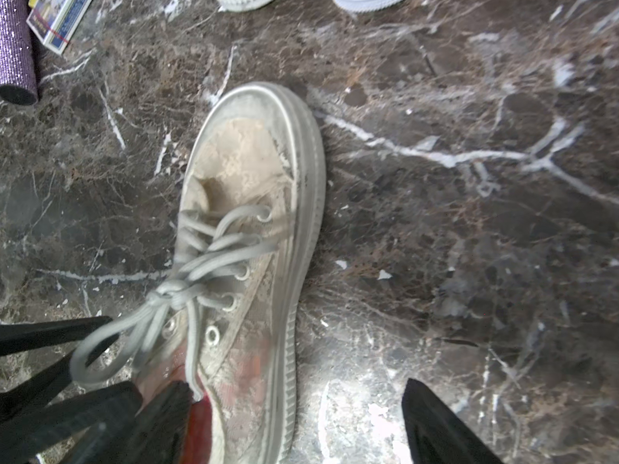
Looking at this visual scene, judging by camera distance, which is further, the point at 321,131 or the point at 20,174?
the point at 20,174

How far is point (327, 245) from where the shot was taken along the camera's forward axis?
0.189 metres

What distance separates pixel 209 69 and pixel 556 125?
0.258m

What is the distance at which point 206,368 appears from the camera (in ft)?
0.399

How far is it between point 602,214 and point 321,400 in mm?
187

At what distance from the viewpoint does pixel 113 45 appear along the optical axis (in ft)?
0.936

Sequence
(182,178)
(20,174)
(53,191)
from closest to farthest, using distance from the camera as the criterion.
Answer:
(182,178), (53,191), (20,174)

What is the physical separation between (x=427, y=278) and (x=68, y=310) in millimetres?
345

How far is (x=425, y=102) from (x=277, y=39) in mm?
131

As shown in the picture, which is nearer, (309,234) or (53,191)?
(309,234)

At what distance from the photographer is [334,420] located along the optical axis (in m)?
0.173

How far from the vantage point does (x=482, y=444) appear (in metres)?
0.065

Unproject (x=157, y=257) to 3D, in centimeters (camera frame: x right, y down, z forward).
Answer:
(-14.0, 2.2, 23.4)

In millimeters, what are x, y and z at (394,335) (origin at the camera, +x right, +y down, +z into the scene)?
(53, 61, 169)

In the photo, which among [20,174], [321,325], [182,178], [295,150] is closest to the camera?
[295,150]

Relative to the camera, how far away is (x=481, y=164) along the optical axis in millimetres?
167

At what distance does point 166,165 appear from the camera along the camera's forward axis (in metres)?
0.243

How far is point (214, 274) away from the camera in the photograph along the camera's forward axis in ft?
0.420

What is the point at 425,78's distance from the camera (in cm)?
18.3

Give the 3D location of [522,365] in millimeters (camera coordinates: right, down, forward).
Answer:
(115, 68, 148)

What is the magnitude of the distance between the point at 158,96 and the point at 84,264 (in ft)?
0.587

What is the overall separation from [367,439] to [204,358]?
0.118 meters
